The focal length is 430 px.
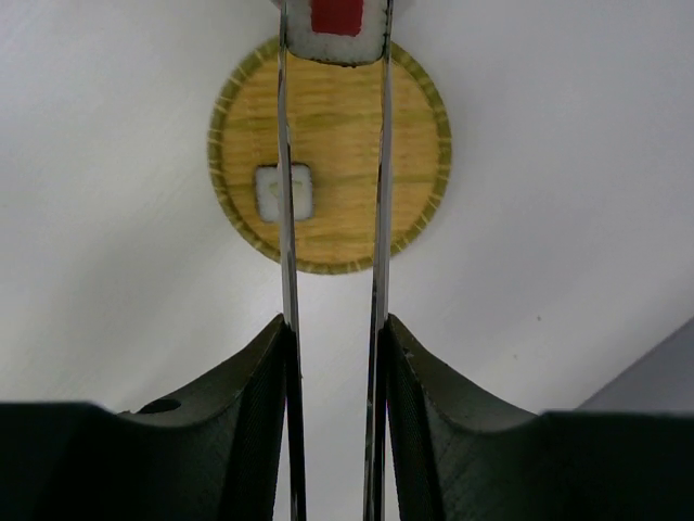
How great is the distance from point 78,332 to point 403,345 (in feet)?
1.124

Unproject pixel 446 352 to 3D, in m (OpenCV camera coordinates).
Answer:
(0.093, 0.082, 0.397)

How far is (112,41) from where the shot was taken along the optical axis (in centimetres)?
29.2

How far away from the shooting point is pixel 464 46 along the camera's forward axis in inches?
12.42

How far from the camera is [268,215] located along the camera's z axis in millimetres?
306

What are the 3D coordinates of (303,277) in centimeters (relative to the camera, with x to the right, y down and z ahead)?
(-3.7, 1.1, 35.9)

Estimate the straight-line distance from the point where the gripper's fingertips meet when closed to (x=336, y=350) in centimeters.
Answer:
24.2

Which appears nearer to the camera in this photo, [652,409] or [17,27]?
[17,27]

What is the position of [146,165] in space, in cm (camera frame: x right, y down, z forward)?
(-15.1, -7.5, 31.9)

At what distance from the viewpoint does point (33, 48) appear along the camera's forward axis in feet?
0.946

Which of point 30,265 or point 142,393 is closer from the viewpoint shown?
point 30,265

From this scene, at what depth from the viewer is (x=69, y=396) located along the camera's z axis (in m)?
0.372

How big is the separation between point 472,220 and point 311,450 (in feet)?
0.877

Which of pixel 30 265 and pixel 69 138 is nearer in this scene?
pixel 69 138

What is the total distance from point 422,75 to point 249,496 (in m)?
0.293

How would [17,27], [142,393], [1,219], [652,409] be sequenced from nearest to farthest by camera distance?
[17,27] < [1,219] < [142,393] < [652,409]

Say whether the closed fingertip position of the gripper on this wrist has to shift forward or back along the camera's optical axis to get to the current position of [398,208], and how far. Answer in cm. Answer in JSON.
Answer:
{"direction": "forward", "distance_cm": 18.6}

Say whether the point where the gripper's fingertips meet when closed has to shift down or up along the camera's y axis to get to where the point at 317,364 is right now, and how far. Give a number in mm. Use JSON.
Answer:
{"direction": "down", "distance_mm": 71}

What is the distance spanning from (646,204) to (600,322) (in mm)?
116

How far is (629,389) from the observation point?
1.429 feet

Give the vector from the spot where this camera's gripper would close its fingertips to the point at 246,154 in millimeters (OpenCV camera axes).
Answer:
(-70, -100, 162)

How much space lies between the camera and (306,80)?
30.1cm

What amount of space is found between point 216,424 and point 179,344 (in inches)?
13.17

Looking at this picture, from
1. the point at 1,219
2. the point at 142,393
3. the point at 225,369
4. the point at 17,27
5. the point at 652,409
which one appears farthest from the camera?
the point at 652,409

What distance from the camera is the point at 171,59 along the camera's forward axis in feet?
0.980

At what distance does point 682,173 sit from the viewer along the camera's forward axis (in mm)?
366

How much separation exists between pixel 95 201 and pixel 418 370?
12.48 inches
